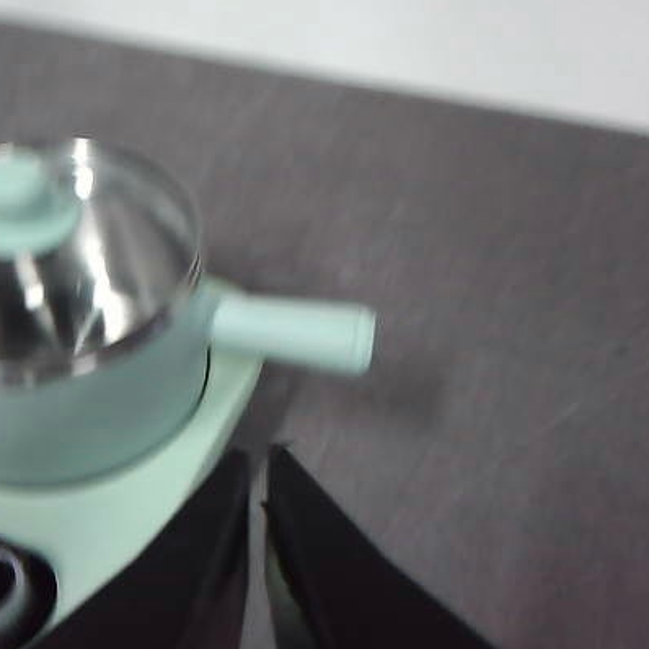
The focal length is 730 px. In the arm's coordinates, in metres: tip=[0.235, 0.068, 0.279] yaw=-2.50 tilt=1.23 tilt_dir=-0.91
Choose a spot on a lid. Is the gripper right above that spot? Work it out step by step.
Lid: pixel (36, 261)
Going straight down, the gripper lands: below the image
Error right in the image: about -0.107 m
Error up in the image: about 0.200 m
Image right, in the arm's axes = (cos(yaw), sin(yaw)) = (cos(-2.50), sin(-2.50)) = (-0.801, -0.598)
Image up, in the arm's axes = (-sin(yaw), cos(yaw)) = (0.598, -0.801)
Move = error right * image right + error up * image up = -0.107 * (-0.801, -0.598) + 0.200 * (0.598, -0.801) = (0.205, -0.096) m
New position = tip + move = (0.235, 0.068) + (0.205, -0.096) = (0.440, -0.028) m
Distance to move = sqrt(0.205^2 + (-0.096)^2) = 0.226 m
Lined up (within 0.02 m)? 0.226 >= 0.02, so no
